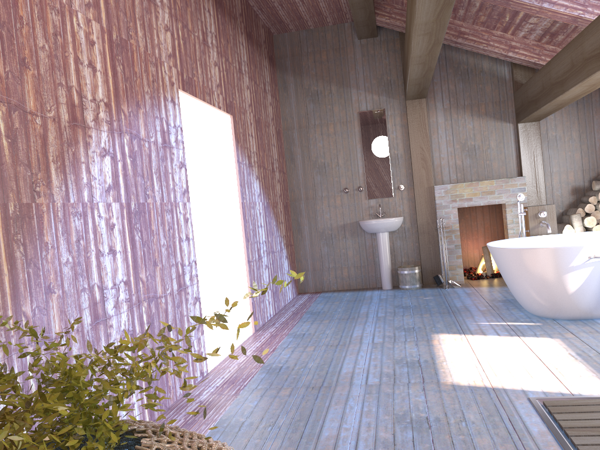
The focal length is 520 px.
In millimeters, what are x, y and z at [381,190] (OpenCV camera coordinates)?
(1108, -465, 7043)

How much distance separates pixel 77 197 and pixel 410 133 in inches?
202

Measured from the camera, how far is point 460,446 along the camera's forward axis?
236cm

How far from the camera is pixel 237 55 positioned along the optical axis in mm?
5471

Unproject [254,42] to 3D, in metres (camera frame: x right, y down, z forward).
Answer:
(-0.55, -2.17, 6.19)

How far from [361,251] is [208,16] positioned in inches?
147

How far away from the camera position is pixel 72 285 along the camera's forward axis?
2453 mm

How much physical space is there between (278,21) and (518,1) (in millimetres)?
3174

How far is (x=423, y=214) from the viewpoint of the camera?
6897 millimetres

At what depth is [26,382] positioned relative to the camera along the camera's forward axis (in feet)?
6.92

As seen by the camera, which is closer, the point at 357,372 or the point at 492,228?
the point at 357,372

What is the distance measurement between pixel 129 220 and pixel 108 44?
1010mm

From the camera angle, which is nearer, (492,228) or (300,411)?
(300,411)

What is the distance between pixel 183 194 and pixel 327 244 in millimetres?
3700

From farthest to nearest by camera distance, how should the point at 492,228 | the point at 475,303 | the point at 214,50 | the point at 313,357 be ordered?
the point at 492,228 → the point at 475,303 → the point at 214,50 → the point at 313,357

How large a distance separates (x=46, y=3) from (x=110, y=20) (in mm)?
580

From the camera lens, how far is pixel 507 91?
6.73 m

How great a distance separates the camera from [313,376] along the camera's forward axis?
3.58 metres

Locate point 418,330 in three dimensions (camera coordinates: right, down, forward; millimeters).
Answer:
(1036, 924, 4538)

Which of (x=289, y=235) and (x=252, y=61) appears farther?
(x=289, y=235)

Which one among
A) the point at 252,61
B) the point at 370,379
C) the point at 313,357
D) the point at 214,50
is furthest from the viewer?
the point at 252,61

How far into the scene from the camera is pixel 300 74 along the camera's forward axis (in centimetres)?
721

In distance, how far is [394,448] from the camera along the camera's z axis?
2412 millimetres
